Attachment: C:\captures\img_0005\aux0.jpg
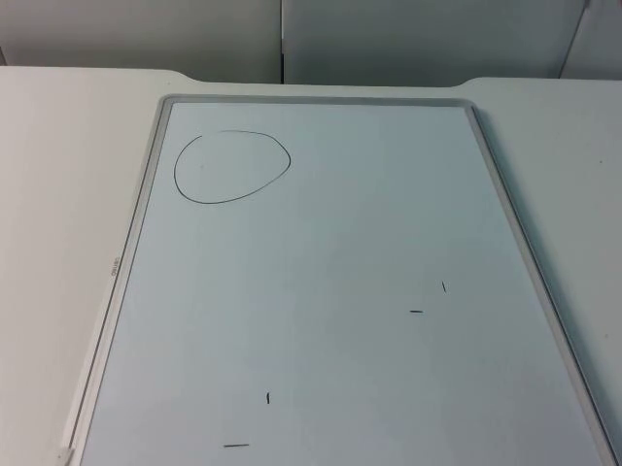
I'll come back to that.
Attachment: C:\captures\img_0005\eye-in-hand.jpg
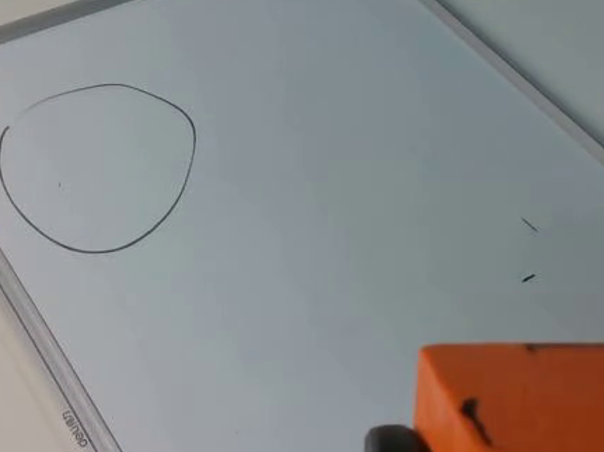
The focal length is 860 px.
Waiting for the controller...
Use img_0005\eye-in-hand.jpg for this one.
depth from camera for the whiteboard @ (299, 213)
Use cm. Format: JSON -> {"result_cm": 52.4}
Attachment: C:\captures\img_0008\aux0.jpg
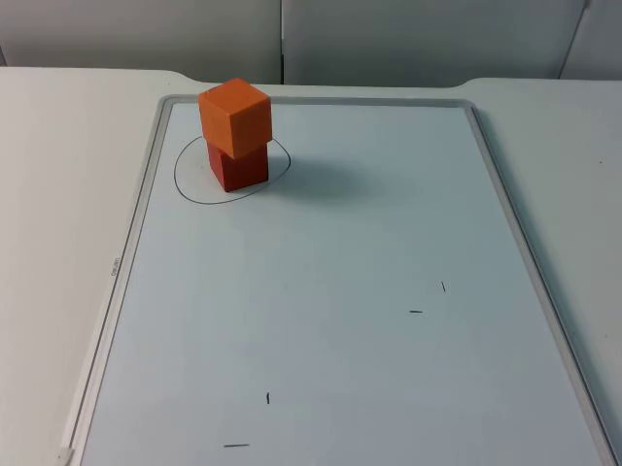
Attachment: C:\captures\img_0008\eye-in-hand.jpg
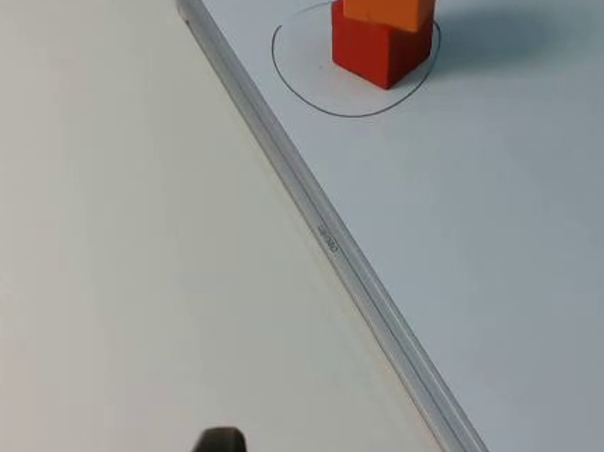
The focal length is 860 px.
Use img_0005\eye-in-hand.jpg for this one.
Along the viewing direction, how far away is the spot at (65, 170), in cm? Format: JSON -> {"result_cm": 52.8}
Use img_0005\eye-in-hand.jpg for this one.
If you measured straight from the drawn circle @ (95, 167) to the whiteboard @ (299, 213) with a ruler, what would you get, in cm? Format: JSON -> {"result_cm": 12.9}
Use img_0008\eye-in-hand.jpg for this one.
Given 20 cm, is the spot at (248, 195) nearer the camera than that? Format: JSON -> {"result": false}
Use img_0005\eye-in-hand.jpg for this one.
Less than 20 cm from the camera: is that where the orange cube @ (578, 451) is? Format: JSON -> {"result": true}
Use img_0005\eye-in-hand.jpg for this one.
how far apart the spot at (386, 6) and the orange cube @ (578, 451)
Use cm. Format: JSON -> {"result_cm": 59.3}
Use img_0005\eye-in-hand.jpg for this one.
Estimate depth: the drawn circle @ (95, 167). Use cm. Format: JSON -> {"result_cm": 53.1}
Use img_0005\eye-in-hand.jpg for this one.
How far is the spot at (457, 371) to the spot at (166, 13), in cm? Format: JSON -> {"result_cm": 55.0}
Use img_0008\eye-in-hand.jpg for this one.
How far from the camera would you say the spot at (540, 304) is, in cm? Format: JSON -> {"result_cm": 46.7}
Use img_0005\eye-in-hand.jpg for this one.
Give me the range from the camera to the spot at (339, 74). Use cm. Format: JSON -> {"result_cm": 60.4}
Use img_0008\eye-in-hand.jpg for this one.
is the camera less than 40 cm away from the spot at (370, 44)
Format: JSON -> {"result": false}
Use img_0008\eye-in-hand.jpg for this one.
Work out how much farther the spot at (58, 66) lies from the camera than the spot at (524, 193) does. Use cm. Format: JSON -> {"result_cm": 10.9}
